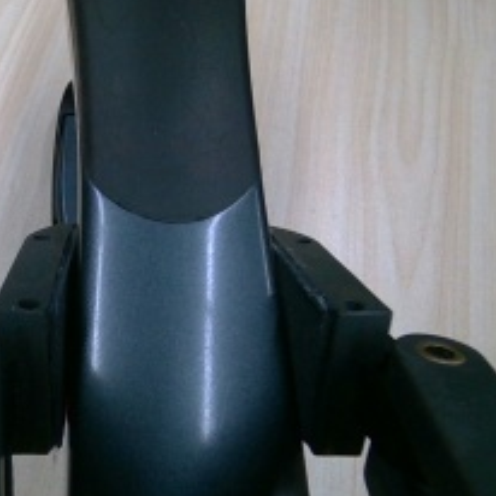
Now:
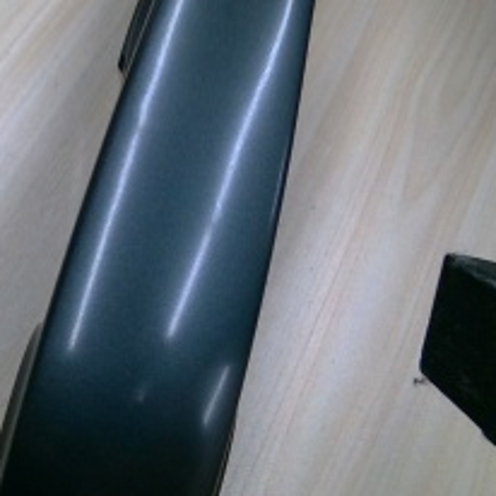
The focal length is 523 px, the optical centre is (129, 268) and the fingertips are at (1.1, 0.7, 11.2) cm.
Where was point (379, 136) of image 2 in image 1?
[351, 215]
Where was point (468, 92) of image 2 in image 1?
[424, 135]
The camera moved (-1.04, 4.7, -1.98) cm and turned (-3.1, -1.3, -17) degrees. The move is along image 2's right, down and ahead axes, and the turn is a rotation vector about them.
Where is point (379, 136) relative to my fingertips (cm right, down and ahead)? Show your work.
In image 1: (351, 215)
Lens distortion: small
Without the rotation = (351, 215) rotated by (3.1, 1.3, 17) degrees = (376, 256)
Shift in y = 256 − 136 = 120 px
Pixels from centre = 256 − 268 = -12 px
Depth = (focal length × move down − pixels from centre × move ahead) ÷ shift = (523 × 4.7 − (-12) × (-1.98)) ÷ 120 = (2458.1 − 23.76) ÷ 120 = 2434.34 ÷ 120 = 20.3 cm
Right of the camera = (x − centre x) × depth ÷ focal length = (379 − 129) × 20.3 ÷ 523 = 9.7 cm
Down from the camera = (y − centre y) × depth ÷ focal length = (136 − 268) × 20.3 ÷ 523 = -5.1 cm
Offset = (right, down, depth) − fingertips = (9.7, -5.1, 20.3) − (1.1, 0.7, 11.2) = (8.6, -5.8, 9.1) cm
Would the fingertips close on that exact spot? no
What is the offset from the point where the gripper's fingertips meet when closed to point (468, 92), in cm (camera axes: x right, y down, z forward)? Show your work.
In image 1: (424, 135)
Lens distortion: small
Without the rotation = (424, 135) rotated by (3.1, 1.3, 17) degrees = (474, 200)
Shift in y = 200 − 92 = 108 px
Pixels from centre = 200 − 268 = -68 px
Depth = (focal length × move down − pixels from centre × move ahead) ÷ shift = (523 × 4.7 − (-68) × (-1.98)) ÷ 108 = (2458.1 − 134.64) ÷ 108 = 2323.46 ÷ 108 = 21.5 cm
Right of the camera ≈ 14.1 cm
Down from the camera ≈ -7.3 cm
Offset = (right, down, depth) − fingertips = (14.1, -7.3, 21.5) − (1.1, 0.7, 11.2) = (13.0, -8.0, 10.3) cm
Would the fingertips close on that exact spot? no
